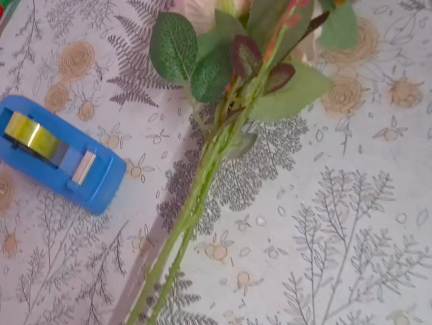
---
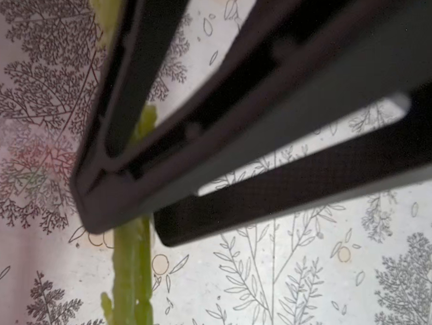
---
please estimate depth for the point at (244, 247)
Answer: about 15.1 cm
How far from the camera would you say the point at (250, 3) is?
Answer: about 18.4 cm
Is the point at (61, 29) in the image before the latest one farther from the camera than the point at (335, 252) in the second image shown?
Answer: yep
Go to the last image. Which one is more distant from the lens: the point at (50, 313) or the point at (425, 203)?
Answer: the point at (425, 203)
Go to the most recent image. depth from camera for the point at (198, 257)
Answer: about 14.0 cm
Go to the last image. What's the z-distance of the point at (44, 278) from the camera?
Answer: about 11.1 cm
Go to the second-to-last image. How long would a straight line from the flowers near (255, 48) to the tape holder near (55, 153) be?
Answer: about 15.4 cm
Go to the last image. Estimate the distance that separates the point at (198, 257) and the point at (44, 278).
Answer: about 6.6 cm
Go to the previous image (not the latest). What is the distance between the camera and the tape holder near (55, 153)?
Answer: about 22.7 cm
